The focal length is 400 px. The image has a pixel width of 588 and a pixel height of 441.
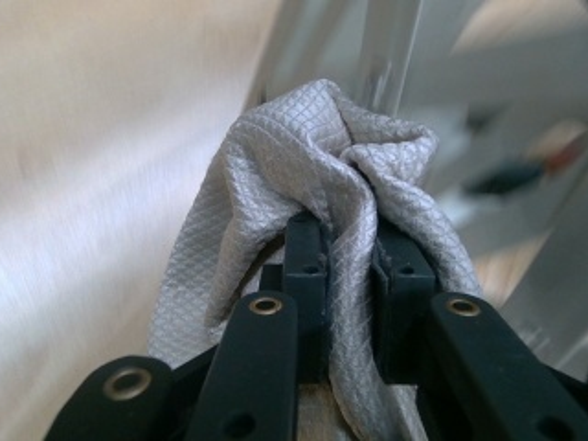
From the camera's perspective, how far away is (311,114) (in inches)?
3.90

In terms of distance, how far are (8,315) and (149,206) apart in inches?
2.41

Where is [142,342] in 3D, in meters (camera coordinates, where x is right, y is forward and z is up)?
(-0.056, 0.147, -0.045)

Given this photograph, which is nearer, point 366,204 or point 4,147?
point 366,204

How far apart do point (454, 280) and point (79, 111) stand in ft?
0.529

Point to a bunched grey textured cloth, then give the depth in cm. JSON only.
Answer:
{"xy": [316, 157], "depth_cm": 9.4}

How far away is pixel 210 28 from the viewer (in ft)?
0.682

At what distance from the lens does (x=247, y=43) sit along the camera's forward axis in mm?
213

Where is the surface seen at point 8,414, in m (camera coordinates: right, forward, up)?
(-0.092, 0.128, -0.062)

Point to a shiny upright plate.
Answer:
[390,46]

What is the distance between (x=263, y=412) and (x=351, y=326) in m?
0.038

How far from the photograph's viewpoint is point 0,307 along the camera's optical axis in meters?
0.136

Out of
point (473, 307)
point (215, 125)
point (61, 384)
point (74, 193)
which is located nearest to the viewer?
point (473, 307)

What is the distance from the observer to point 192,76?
0.194m

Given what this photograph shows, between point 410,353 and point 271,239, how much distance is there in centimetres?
4.3

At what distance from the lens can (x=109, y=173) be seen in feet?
0.539

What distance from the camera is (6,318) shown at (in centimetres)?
13.6

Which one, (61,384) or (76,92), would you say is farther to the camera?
(76,92)

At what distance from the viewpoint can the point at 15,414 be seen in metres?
0.129
